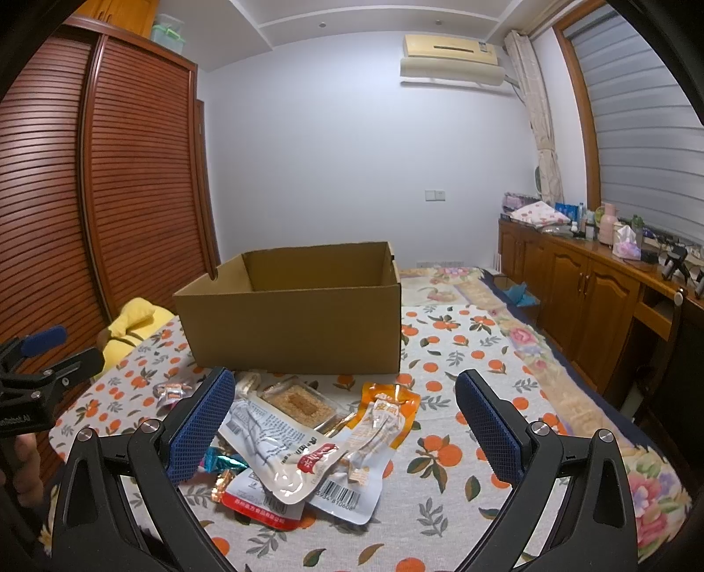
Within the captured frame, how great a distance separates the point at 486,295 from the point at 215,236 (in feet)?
7.403

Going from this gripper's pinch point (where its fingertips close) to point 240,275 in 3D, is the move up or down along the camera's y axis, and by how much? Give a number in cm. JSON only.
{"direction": "up", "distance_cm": 6.9}

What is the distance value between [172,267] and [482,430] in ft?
4.258

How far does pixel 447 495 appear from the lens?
0.167 meters

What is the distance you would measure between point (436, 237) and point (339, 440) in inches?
85.96

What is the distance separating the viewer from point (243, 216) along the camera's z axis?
2.240 m

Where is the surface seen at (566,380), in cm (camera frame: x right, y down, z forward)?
(64.9, 26.0, 56.7)

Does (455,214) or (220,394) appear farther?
(455,214)

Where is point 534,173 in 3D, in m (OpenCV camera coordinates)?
(1.696, -1.061, 1.813)

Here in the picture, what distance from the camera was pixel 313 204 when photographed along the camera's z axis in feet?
7.081

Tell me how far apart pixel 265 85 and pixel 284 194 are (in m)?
1.058

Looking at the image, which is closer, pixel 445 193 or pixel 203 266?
pixel 203 266

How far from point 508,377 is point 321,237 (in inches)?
82.41

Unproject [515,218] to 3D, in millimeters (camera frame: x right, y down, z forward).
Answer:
(1218, -521, 1611)

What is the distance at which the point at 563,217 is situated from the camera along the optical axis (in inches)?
52.22

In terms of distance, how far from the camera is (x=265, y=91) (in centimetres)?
179.8

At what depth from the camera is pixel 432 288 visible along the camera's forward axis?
1303 millimetres

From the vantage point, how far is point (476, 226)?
2085mm

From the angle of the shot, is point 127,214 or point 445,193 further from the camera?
point 445,193

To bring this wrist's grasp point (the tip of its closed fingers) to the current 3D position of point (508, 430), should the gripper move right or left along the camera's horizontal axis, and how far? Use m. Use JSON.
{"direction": "right", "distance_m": 0.048}

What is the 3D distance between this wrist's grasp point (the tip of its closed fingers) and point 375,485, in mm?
126

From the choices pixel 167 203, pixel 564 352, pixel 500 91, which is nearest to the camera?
pixel 167 203

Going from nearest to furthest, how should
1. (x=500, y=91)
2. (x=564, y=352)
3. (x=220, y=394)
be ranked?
(x=220, y=394)
(x=564, y=352)
(x=500, y=91)

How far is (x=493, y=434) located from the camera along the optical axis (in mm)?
70

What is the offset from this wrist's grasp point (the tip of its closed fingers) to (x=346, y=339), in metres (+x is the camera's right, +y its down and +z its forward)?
(0.001, 0.021, 0.190)

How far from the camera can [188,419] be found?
69 millimetres

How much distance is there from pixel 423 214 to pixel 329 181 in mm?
811
